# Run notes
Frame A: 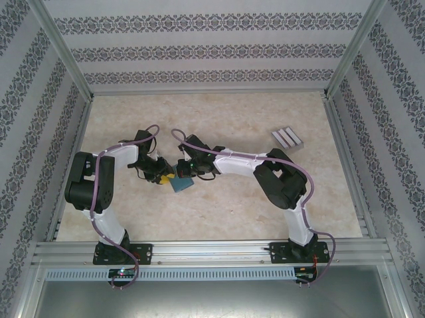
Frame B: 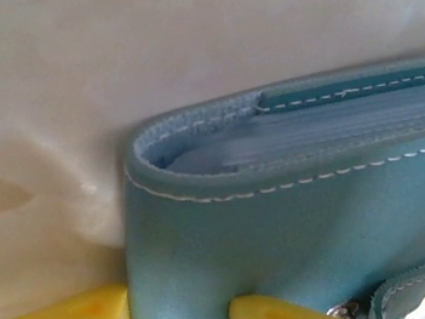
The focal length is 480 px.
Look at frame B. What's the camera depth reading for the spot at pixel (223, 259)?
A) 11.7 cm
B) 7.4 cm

B)

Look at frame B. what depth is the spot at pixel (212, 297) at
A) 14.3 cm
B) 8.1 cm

B)

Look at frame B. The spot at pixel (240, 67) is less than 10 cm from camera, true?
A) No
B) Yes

B)

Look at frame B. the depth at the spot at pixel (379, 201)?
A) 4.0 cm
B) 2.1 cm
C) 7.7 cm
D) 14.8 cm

C)

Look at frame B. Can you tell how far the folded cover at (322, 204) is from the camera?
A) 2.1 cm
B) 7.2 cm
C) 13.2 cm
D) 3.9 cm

B)

